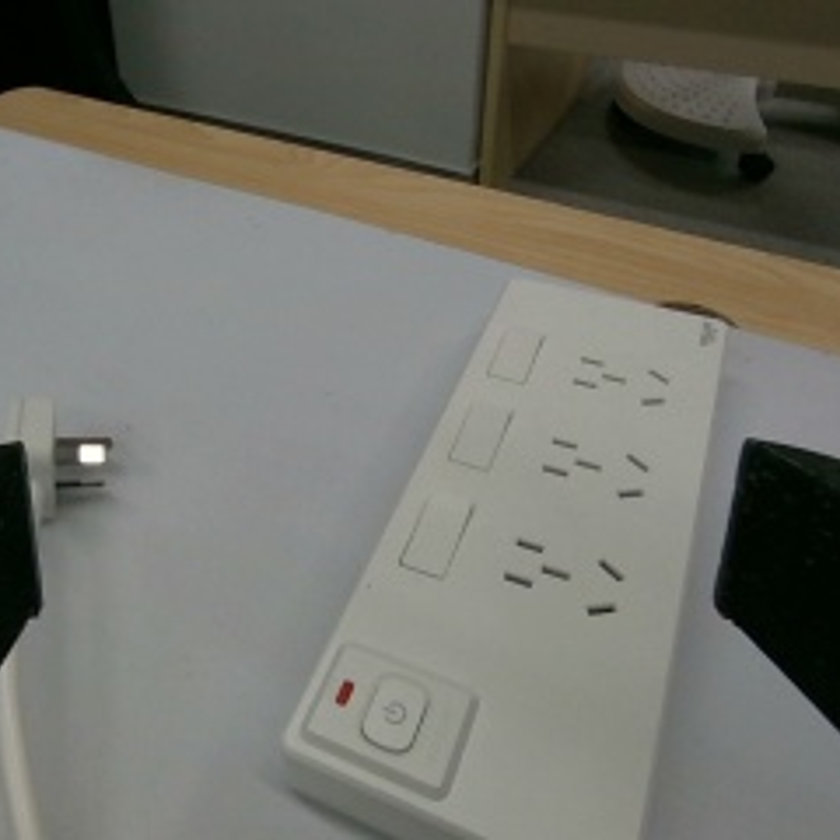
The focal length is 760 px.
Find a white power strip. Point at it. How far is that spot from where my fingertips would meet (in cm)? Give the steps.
Where the fingertips would meet: pixel (370, 463), depth ≈ 11.2 cm
White power strip: pixel (474, 726), depth ≈ 18.8 cm
Forward = object depth − fingertip depth = 18.8 − 11.2 = 7.6 cm
Right of the fingertips ≈ 3.2 cm
Down from the fingertips ≈ 7.0 cm
Total distance = √(forward² + right² + down²) = √(7.6² + 3.2² + 7.0²) = 10.8 cm
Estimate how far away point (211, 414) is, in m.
0.308
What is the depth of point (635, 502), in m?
0.233
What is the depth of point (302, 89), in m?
1.593
